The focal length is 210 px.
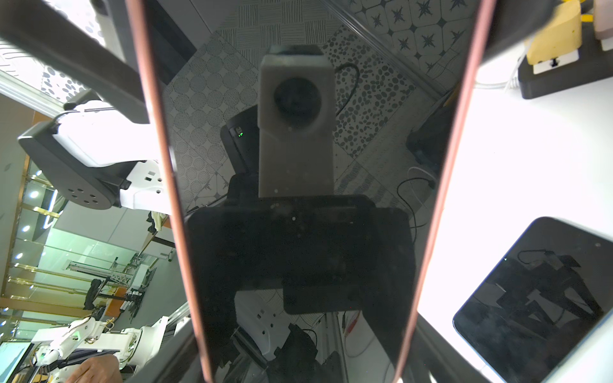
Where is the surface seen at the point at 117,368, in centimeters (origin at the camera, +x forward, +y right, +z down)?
(60.7, -52.8, 47.8)

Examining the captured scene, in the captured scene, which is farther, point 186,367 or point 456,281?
point 456,281

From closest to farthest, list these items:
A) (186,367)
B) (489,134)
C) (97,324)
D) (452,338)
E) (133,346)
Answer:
(186,367)
(452,338)
(489,134)
(97,324)
(133,346)

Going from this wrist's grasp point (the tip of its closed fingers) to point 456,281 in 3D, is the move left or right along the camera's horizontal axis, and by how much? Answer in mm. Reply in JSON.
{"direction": "right", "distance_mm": 184}

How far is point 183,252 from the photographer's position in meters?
0.06

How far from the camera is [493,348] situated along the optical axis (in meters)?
0.21

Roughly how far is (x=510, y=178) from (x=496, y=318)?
0.15 metres

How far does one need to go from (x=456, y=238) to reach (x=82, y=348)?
3.299 feet

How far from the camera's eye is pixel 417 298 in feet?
0.23

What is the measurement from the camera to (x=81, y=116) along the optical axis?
22.9 centimetres

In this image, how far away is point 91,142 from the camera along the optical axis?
9.36 inches

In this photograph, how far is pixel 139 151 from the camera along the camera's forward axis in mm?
265

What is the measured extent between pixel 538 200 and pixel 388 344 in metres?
0.28

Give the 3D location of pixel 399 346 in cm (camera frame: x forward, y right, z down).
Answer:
(7.4, 3.3, 5.1)

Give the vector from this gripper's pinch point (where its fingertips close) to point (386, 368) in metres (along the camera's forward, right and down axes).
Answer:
(0.174, 0.105, 0.162)

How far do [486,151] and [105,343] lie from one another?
1.14 m

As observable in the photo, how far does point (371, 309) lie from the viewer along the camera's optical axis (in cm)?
7.9

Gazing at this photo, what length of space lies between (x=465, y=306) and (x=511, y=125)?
23.0 centimetres

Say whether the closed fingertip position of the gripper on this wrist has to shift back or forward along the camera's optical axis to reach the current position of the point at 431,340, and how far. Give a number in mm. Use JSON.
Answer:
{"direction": "back", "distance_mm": 34}

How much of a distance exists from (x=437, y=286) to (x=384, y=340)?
0.801ft

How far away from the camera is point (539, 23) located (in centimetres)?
5.1

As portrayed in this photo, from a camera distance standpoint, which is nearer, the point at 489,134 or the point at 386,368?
the point at 386,368

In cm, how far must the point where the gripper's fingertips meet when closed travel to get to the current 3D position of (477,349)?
23.6

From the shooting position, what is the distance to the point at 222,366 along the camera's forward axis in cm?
8.6

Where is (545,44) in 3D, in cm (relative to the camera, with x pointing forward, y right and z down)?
(24.7, 27.9, -15.4)

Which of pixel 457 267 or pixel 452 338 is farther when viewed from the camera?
pixel 457 267

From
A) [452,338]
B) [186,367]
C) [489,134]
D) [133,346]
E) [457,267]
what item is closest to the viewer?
[186,367]
